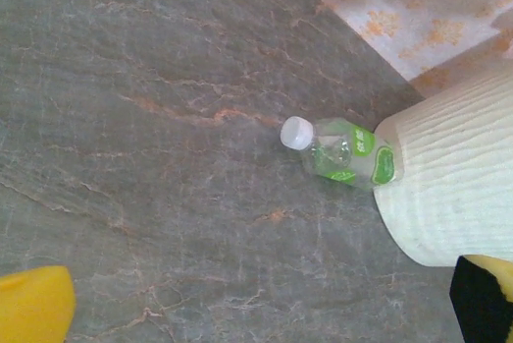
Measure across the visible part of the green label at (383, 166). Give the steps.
Actual size ≈ 4.2 cm
Edge pixels: (383, 146), (383, 184)
Apparent size = 184 - 146 = 38 px
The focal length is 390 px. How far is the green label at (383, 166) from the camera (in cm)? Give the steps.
Depth = focal length · actual size / apparent size = 390 · 4.2 / 38 = 43.1 cm
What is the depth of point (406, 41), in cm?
60.4
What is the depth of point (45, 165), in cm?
26.4
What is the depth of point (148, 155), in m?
0.315
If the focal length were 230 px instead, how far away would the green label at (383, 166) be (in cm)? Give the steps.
Depth = focal length · actual size / apparent size = 230 · 4.2 / 38 = 25.4 cm
